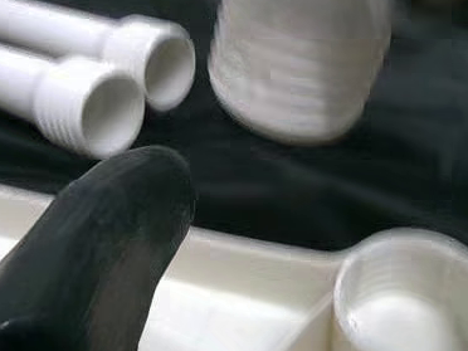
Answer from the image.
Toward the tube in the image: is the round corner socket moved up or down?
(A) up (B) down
A
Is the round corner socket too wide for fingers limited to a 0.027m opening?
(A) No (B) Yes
B
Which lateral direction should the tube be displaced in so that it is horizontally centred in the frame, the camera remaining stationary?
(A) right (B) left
A
